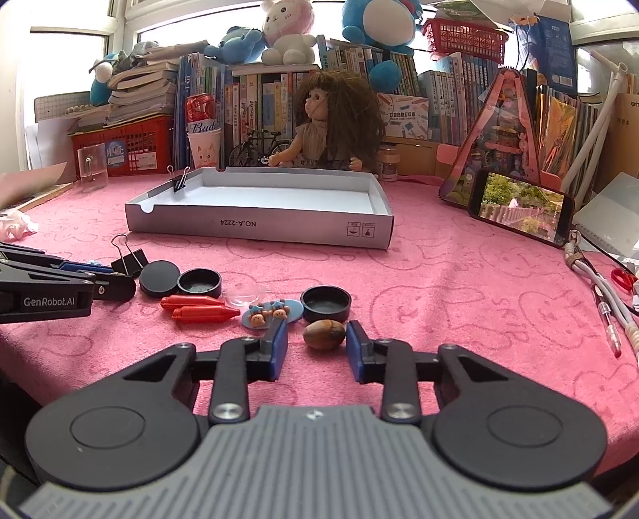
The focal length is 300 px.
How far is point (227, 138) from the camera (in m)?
0.661
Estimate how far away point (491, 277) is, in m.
0.248
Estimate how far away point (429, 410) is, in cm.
12.5
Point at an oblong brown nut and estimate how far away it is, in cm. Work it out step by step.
Pixel: (324, 334)
Opposite edges: (324, 319), (324, 351)
Apparent size = 351 - 319 = 32 px
Physical size ~ 1.8 cm
Depth = focal length * physical size / apparent size = 300 * 1.8 / 32 = 16.9 cm
